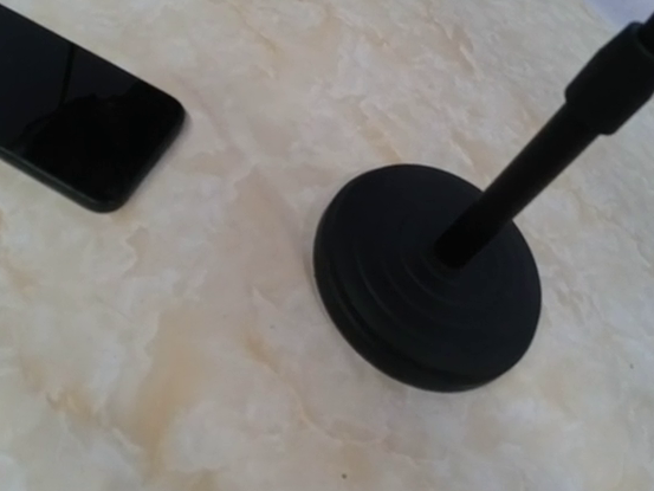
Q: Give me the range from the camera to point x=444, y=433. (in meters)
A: 0.242 m
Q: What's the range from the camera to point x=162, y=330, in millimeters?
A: 224 mm
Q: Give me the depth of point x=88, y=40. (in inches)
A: 11.2 in
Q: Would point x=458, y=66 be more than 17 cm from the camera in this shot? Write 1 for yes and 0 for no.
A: 1
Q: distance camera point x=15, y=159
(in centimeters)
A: 23.2 cm
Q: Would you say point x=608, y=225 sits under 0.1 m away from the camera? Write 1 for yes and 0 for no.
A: 0
